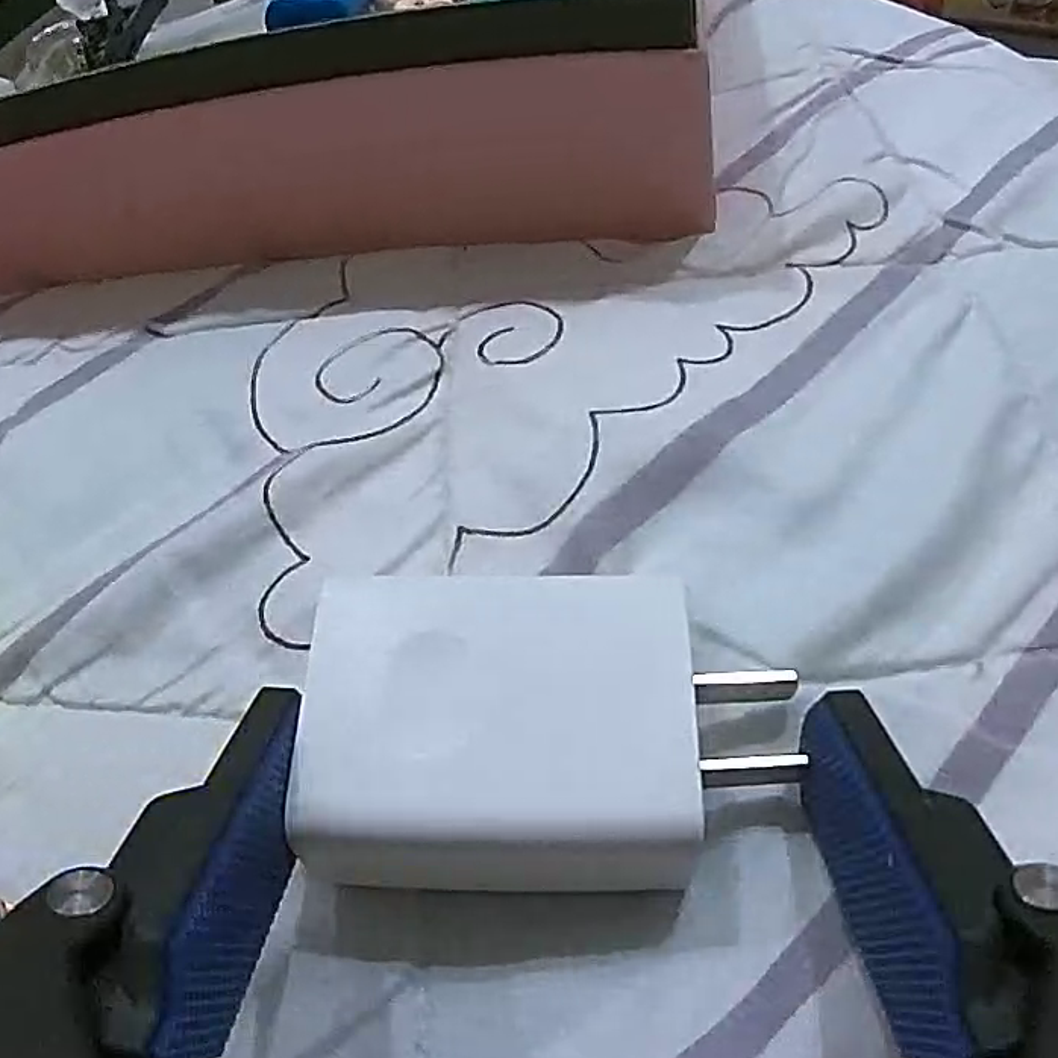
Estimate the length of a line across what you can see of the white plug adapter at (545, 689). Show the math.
True span ≈ 3.9 cm
Edge pixels: (545, 576), (545, 893)
Span in pixels = 893 − 576 = 317 px
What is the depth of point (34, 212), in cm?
21.4
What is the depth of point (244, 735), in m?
0.101
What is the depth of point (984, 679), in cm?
11.9
